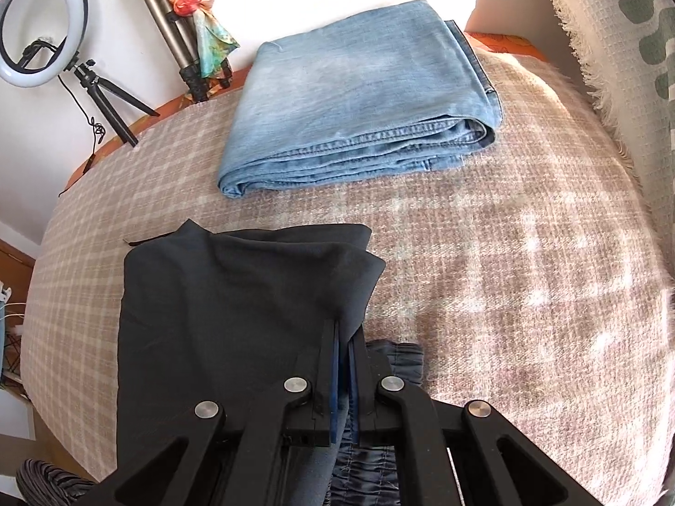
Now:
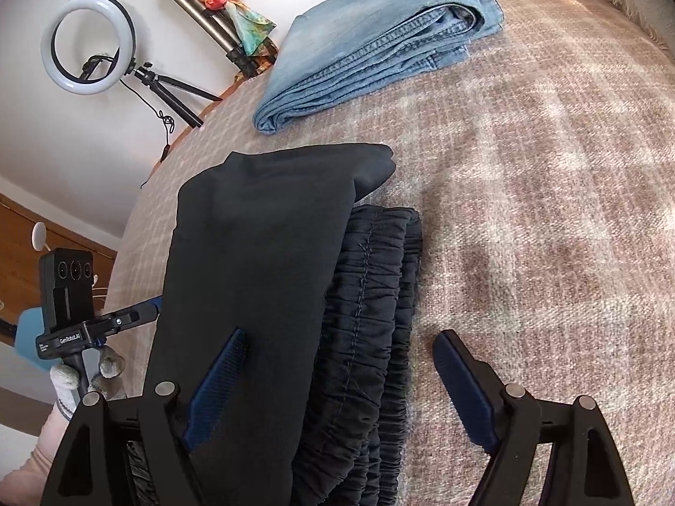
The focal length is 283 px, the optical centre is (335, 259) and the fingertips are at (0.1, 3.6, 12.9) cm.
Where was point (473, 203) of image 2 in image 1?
[464, 338]
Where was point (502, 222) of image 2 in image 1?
[483, 353]
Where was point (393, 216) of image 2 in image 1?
[408, 352]
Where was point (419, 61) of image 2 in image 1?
[416, 161]
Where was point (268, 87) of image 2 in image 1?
[235, 136]
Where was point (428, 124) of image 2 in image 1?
[421, 241]
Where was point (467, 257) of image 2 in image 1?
[457, 382]
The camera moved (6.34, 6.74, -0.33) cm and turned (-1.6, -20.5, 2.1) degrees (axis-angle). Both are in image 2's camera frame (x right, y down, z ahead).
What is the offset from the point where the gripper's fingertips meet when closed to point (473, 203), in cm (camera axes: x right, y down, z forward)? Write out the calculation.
Match in image 1: (464, 338)
Lens distortion: large, but it mostly cancels out here
Corrected for the turn = (464, 338) rotated by (1.6, 20.5, -2.1) degrees = (620, 343)
Disparity in x = 620 − 473 = 147 px
Pixels from centre = 620 − 335 = 285 px
Depth = (focal length × move right − pixels from centre × move ahead) / disparity = (283 × 6.34 − 285 × (-0.33)) / 147 = (1794.22 − (-94.05)) / 147 = 1888.27 / 147 = 12.8 cm
Right of the camera ≈ 6.9 cm
Down from the camera ≈ -2.8 cm
From the fingertips = (right, down, depth) − fingertips = (6.9, -2.8, 12.8) − (0.1, 3.6, 12.9) = (6.8, -6.4, -0.1) cm
If I closed now, would that point be between the fingertips? no
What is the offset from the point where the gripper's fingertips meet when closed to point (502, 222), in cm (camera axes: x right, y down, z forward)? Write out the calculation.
Match in image 1: (483, 353)
Lens distortion: too large to triangulate
Depth by eye ≈ 11.5 cm
Right of the camera ≈ 7.8 cm
Down from the camera ≈ -1.8 cm
From the fingertips = (right, down, depth) − fingertips = (7.8, -1.8, 11.5) − (0.1, 3.6, 12.9) = (7.7, -5.4, -1.4) cm
If I closed now, would that point be between the fingertips? no
